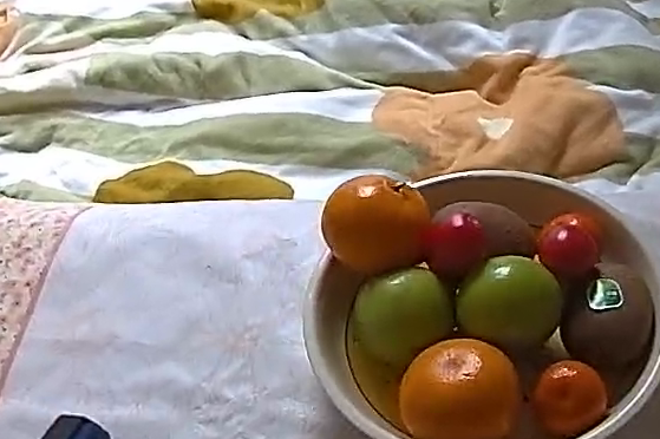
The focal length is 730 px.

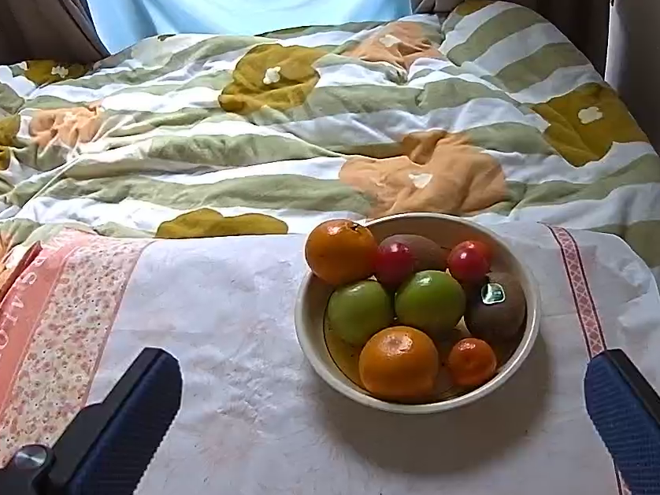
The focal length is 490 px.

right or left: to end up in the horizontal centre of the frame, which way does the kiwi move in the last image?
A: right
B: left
B
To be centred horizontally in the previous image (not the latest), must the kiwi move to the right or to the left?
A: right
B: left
B
